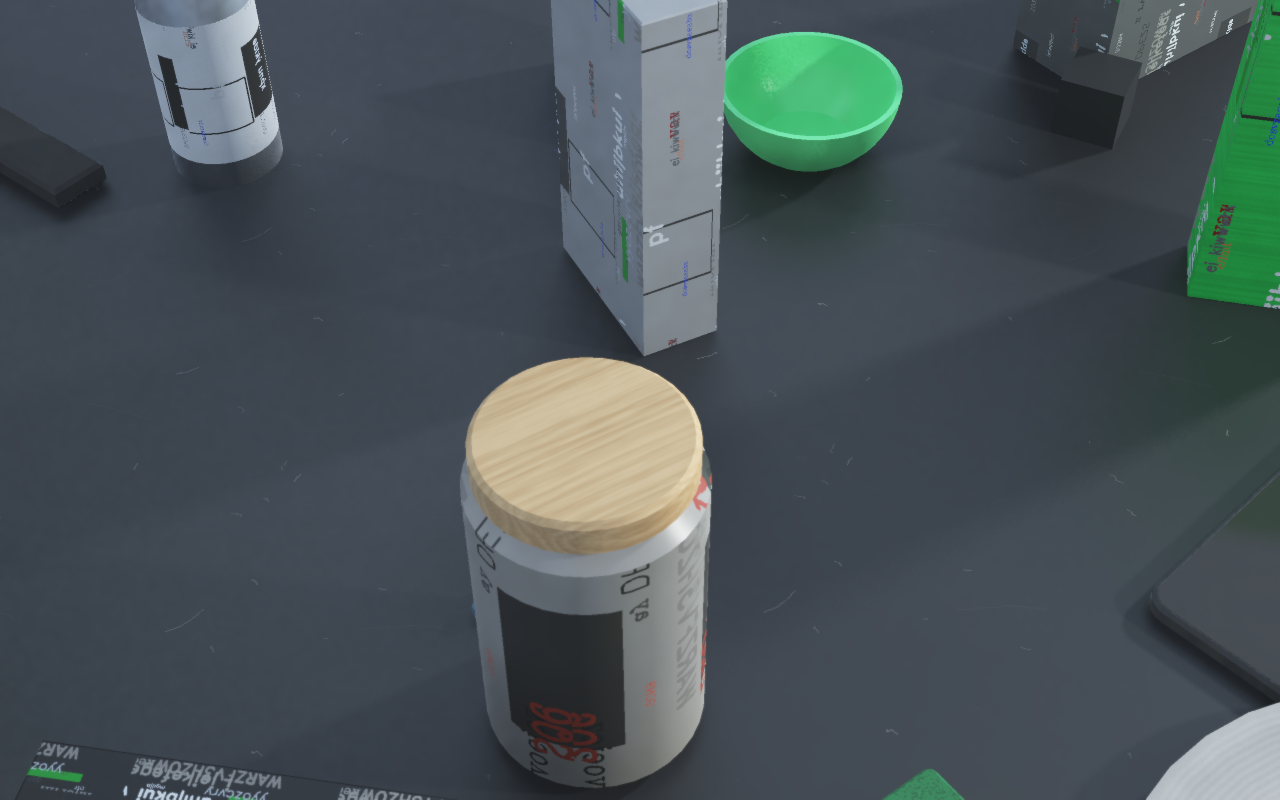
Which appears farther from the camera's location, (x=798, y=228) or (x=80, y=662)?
(x=798, y=228)

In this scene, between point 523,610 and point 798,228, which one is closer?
point 523,610

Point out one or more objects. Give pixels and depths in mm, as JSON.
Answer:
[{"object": "box", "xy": [643, 158], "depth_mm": 692}, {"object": "jar", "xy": [589, 567], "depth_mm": 524}]

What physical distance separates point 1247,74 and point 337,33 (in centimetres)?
48.9

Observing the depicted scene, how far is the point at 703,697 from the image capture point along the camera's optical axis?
628 mm

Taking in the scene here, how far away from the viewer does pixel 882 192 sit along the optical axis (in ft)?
2.798

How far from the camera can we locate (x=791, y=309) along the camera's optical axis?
0.793 metres

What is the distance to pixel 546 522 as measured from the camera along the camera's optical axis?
51.4 cm

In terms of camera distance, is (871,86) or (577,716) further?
(871,86)

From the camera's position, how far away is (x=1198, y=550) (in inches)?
26.80

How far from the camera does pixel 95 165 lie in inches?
33.63

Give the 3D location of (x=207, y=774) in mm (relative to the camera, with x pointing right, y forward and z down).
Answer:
(-135, 533, 117)

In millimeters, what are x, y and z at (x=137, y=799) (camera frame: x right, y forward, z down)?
(-155, 527, 123)

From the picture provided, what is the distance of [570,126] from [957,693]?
29.8 centimetres

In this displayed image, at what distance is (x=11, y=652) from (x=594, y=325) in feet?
0.942

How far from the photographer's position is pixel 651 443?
1.757ft

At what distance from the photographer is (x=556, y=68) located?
748mm

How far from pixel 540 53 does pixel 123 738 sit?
1.512 ft
